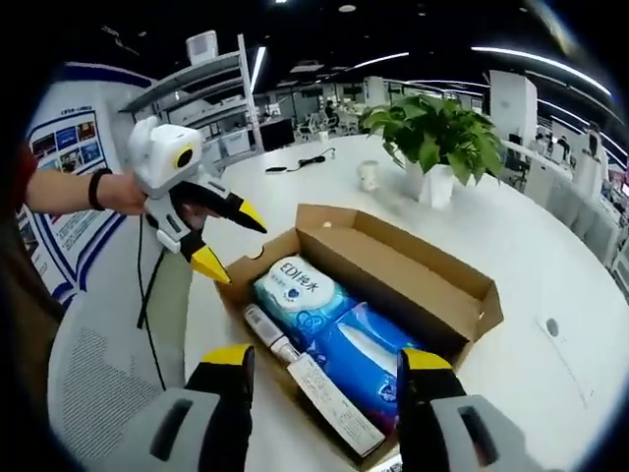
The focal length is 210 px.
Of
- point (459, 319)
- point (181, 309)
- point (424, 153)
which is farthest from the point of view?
point (181, 309)

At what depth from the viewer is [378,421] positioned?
0.459ft

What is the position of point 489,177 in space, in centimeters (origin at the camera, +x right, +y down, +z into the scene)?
(75.9, -35.1, 67.7)

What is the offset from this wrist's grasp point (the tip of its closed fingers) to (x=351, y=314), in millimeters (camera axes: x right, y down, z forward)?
(21, 16, 109)

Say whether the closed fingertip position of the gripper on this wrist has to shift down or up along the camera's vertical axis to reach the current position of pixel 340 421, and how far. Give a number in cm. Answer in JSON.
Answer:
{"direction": "down", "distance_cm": 8.9}

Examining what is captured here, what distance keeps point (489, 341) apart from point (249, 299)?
0.38m

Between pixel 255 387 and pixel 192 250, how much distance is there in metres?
0.19

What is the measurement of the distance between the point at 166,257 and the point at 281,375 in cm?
244.9

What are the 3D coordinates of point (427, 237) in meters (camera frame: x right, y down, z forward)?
(0.221, -0.035, 0.408)

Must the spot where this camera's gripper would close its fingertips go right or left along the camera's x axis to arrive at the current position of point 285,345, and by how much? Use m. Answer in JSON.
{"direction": "left", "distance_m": 0.060}

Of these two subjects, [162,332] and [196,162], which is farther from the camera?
[162,332]

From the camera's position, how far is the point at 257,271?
1.007ft

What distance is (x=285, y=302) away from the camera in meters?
0.25

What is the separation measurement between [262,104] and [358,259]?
6.76 meters

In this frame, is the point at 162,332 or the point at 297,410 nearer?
the point at 297,410

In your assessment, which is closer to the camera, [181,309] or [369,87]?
[181,309]

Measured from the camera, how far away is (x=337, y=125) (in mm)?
4579

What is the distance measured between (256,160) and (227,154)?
3.161 feet

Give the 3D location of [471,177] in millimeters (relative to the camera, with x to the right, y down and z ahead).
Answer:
(618, -322, 668)

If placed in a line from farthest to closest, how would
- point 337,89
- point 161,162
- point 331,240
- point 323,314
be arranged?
1. point 337,89
2. point 331,240
3. point 323,314
4. point 161,162

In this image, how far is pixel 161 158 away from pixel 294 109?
658.5 cm

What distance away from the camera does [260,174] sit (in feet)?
2.94

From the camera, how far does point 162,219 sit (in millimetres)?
164

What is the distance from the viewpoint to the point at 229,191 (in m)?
0.24

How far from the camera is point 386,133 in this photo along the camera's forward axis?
43.0cm

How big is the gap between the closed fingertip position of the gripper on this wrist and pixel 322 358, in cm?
9.4

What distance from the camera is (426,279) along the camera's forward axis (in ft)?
0.90
